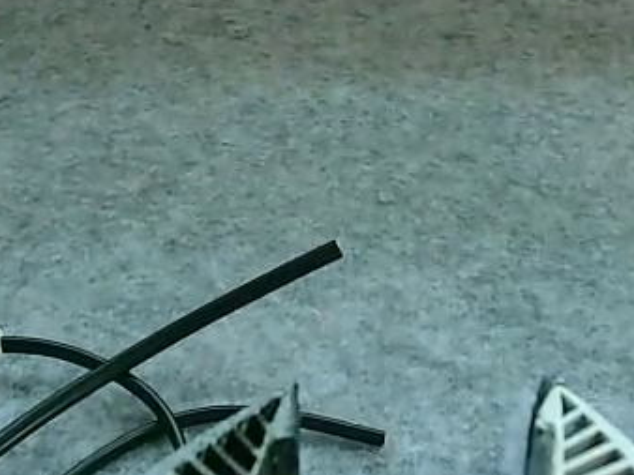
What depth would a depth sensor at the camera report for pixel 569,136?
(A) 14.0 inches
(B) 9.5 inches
(A)
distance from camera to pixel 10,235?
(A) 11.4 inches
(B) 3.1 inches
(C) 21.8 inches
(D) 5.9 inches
(A)
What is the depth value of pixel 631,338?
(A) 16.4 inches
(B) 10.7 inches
(B)
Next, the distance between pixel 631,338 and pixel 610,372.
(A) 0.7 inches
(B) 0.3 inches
(A)
